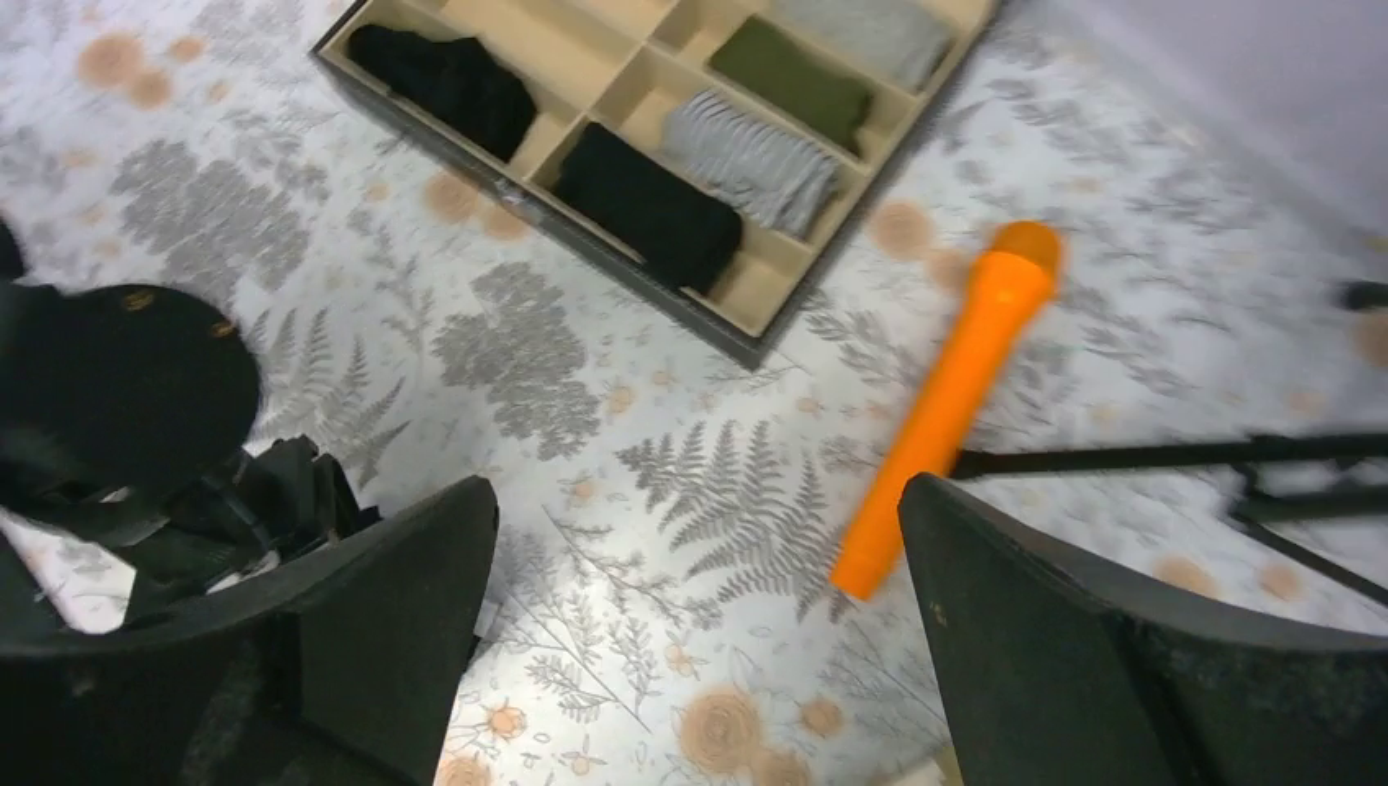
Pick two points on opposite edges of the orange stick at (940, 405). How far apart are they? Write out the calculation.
True span: about 23.1 cm
Opposite edges: (835, 584), (1045, 227)
Span in the image = sqrt((1045 - 835)^2 + (584 - 227)^2) = 414 px
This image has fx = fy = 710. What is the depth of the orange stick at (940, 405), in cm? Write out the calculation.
Distance = focal length * true span / span in the image = 710 * 23.1 / 414 = 39.6 cm
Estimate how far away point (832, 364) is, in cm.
42.7
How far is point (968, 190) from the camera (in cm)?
45.0
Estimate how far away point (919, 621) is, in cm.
39.1
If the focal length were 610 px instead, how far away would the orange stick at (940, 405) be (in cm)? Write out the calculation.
Distance = focal length * true span / span in the image = 610 * 23.1 / 414 = 34.0 cm
